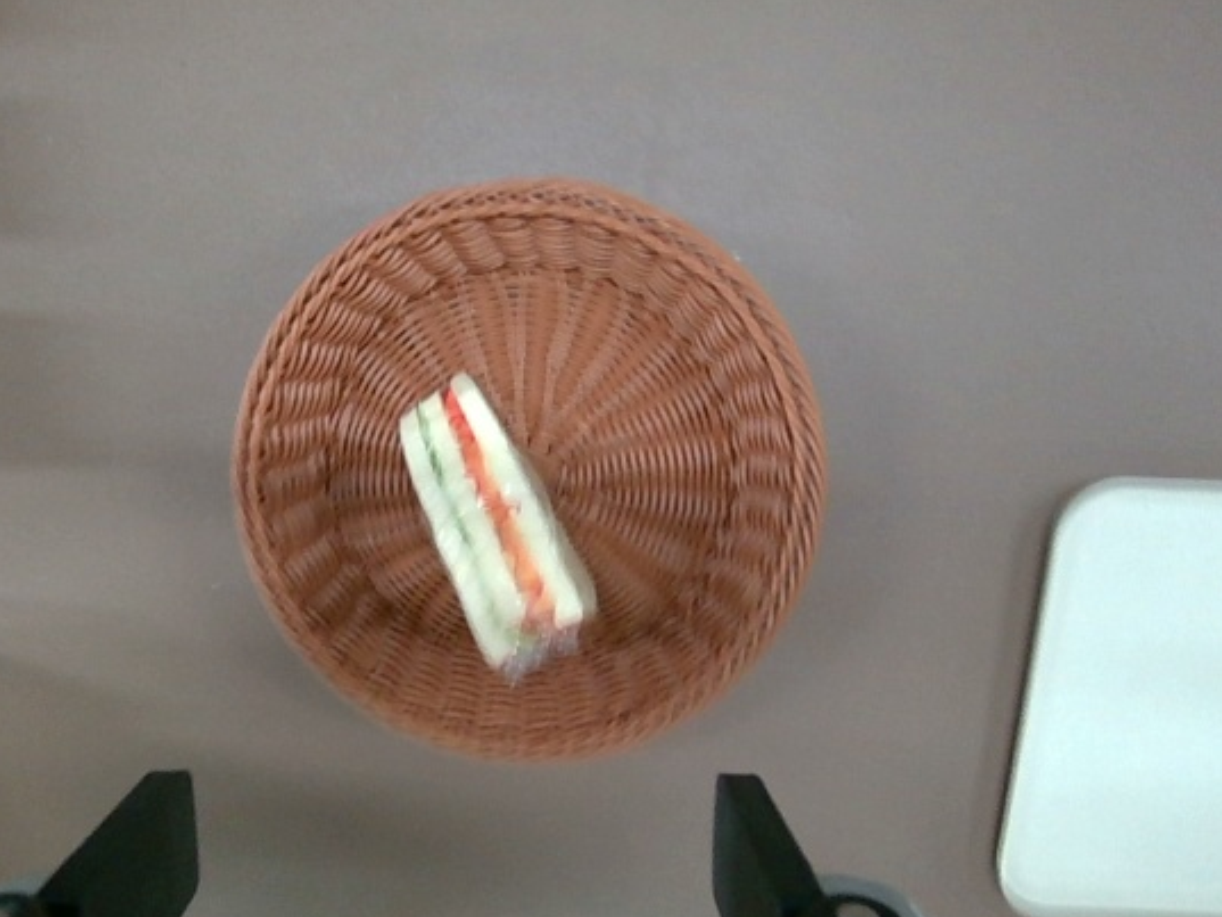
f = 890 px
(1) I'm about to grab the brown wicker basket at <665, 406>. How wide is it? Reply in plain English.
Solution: The true width of the brown wicker basket at <665, 406> is 29.2 centimetres.
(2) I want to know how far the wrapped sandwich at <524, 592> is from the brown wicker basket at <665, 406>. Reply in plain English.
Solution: Taking depth into account, the wrapped sandwich at <524, 592> and the brown wicker basket at <665, 406> are 14.5 centimetres apart.
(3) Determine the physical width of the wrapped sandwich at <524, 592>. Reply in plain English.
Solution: The wrapped sandwich at <524, 592> has a width of 5.4 centimetres.
